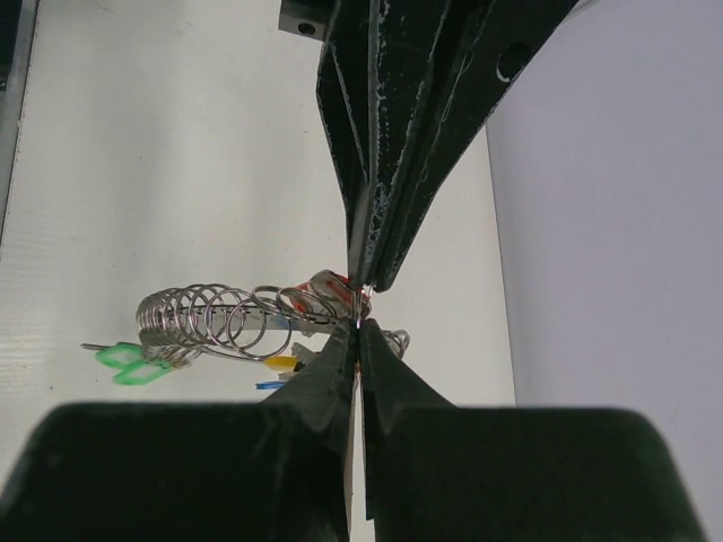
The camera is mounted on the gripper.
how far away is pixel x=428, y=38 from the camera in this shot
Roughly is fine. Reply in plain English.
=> Roughly 11 cm from the viewpoint.
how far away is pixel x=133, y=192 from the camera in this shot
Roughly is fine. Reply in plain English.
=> Close to 39 cm.
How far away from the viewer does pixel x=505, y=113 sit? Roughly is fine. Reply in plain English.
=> I'd estimate 86 cm.
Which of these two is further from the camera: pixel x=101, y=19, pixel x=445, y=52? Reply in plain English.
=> Farther: pixel x=101, y=19
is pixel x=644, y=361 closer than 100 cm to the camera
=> Yes
